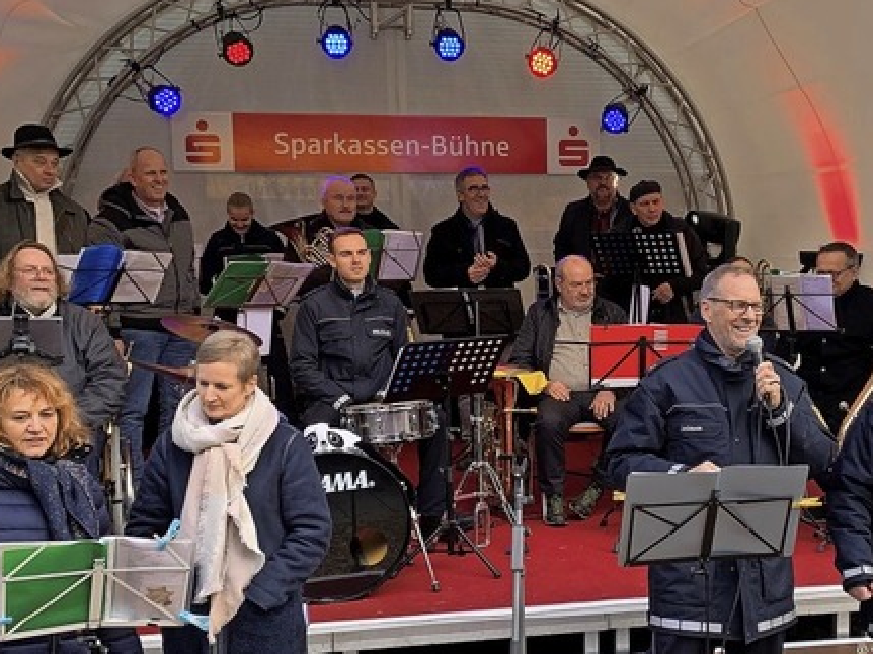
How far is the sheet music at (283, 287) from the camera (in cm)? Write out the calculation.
Opposite edges: (245, 305), (313, 266)
Actual size ~ 43.5 cm
Size in pixels = sqrt((313 - 245)**2 + (305 - 266)**2) = 78 px
Focal length ~ 1290 px
Distance from the camera = focal length * actual size / size in pixels = 1290 * 43.5 / 78 = 719.4 cm
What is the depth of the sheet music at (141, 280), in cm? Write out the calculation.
Opposite edges: (111, 302), (171, 255)
Actual size ~ 40.4 cm
Size in pixels = sqrt((171 - 111)**2 + (302 - 255)**2) = 76 px
Distance from the camera = focal length * actual size / size in pixels = 1290 * 40.4 / 76 = 685.7 cm
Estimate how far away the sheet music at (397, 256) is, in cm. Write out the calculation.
Opposite edges: (400, 229), (399, 282)
Actual size ~ 32.5 cm
Size in pixels = sqrt((400 - 399)**2 + (282 - 229)**2) = 53 px
Distance from the camera = focal length * actual size / size in pixels = 1290 * 32.5 / 53 = 791.0 cm
